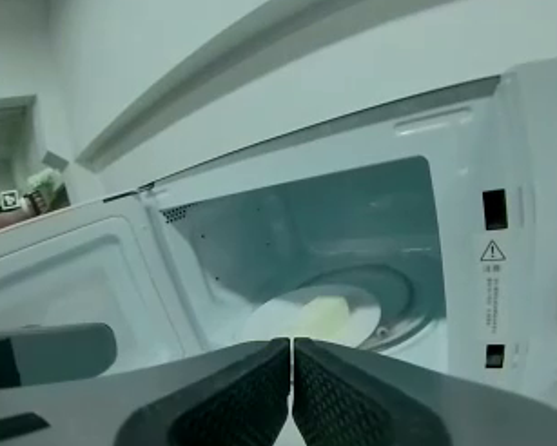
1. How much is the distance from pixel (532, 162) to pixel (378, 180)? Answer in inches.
13.4
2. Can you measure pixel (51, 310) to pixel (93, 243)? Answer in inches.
3.2
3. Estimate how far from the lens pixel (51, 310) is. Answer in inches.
9.1
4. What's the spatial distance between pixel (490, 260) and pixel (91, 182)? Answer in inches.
105.3
